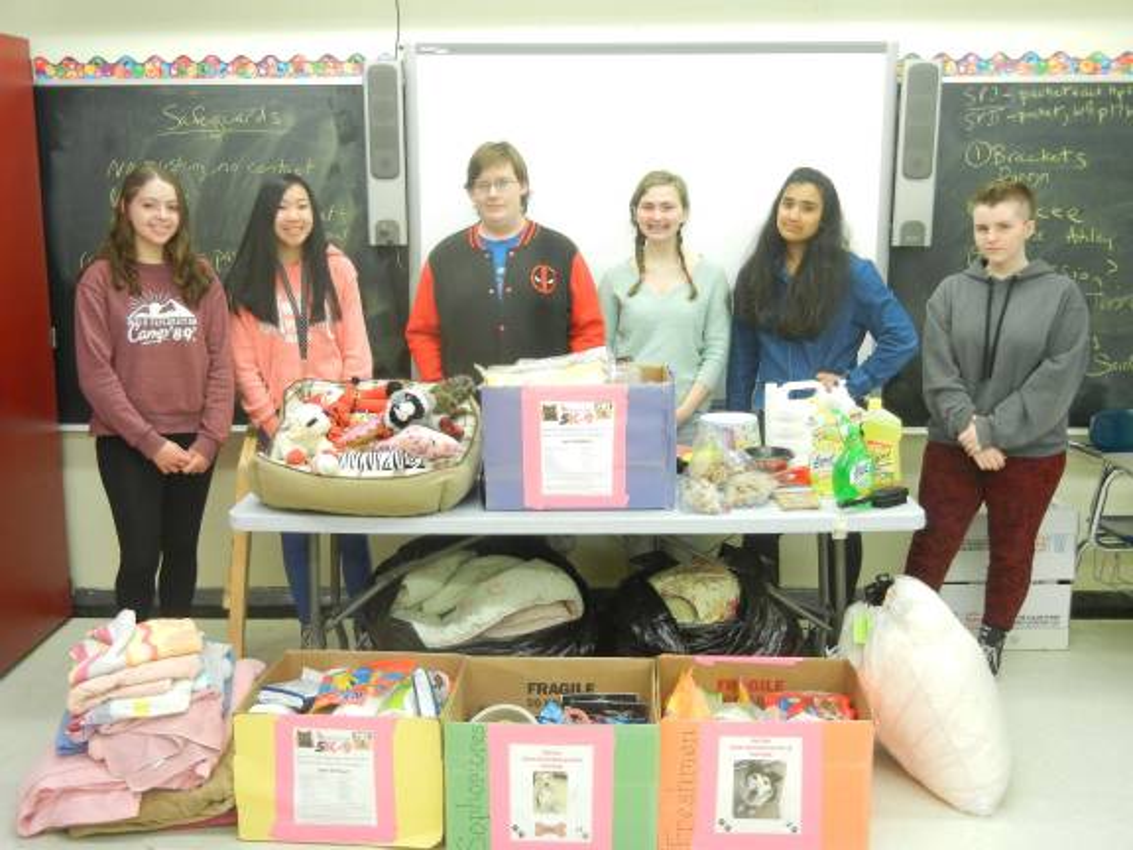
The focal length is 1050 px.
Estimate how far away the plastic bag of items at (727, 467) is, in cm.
219.7
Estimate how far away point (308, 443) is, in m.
2.156
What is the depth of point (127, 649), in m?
2.174
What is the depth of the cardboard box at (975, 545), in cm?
313.1
